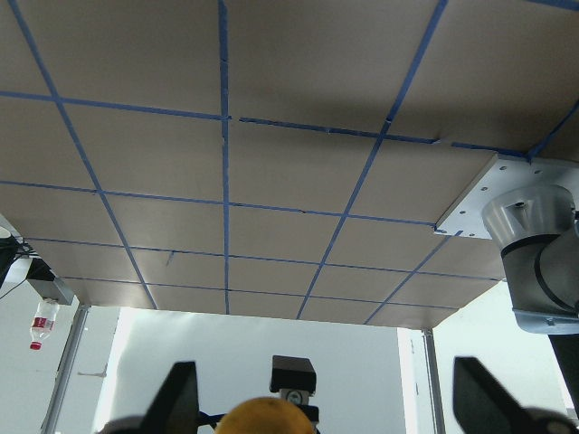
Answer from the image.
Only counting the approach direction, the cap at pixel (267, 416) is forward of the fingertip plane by 66 mm.
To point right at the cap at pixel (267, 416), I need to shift 25 mm to the left and 60 mm down.
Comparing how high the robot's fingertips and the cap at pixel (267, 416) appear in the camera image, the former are higher.
